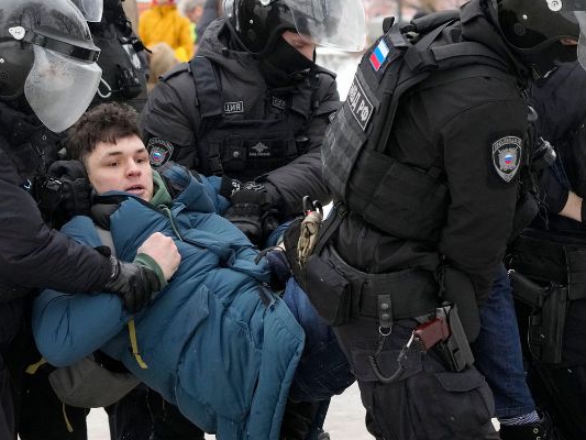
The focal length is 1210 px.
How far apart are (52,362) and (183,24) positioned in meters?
8.26

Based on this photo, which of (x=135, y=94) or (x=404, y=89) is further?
(x=135, y=94)

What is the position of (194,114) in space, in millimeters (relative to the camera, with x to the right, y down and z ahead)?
(-359, -381, 4368)

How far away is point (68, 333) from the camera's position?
342 cm

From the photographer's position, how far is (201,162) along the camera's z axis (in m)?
4.44

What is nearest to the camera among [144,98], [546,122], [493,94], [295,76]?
[493,94]

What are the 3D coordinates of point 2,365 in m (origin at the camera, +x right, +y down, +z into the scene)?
(-0.86, 0.43, 3.56)

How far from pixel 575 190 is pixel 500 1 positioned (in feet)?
3.20

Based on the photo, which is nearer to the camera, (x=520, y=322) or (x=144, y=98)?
(x=520, y=322)

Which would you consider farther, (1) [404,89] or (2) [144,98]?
(2) [144,98]

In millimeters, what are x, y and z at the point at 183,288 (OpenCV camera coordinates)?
(-326, 204, 3569)

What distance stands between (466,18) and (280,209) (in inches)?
55.2

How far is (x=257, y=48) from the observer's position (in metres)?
4.42

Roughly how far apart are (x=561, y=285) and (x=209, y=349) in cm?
116

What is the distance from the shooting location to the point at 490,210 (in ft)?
9.75

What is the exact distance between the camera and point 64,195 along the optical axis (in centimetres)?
367

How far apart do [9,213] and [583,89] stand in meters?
1.76

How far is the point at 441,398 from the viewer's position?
10.1 ft

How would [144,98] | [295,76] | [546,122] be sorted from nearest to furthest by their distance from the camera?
1. [546,122]
2. [295,76]
3. [144,98]

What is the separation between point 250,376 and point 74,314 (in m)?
0.53

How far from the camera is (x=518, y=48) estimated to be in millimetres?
2993

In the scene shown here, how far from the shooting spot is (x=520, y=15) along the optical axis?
296 cm

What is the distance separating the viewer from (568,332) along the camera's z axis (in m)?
3.84
